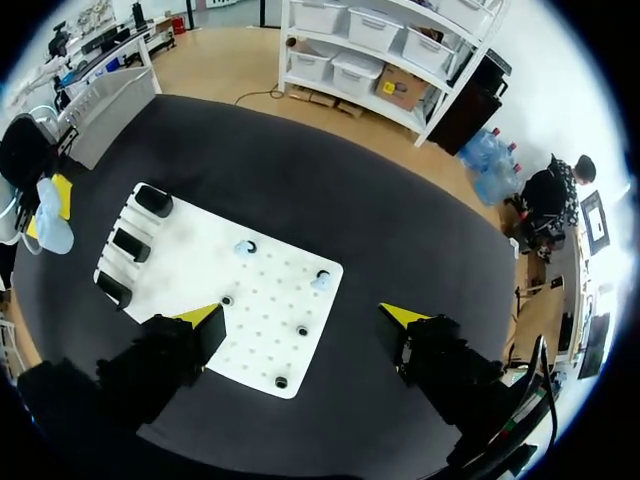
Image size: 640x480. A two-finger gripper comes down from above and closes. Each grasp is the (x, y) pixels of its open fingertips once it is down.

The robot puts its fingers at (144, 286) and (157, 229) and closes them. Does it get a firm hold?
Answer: Yes

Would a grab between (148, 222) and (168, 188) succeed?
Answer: Yes

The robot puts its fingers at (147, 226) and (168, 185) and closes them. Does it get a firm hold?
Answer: Yes

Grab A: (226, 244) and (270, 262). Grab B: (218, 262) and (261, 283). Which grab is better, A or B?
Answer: A

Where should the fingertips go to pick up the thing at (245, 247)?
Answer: [[237, 239], [258, 262]]

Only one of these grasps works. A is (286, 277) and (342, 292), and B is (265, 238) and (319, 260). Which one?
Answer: A

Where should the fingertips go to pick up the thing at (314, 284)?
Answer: [[307, 271], [327, 297]]

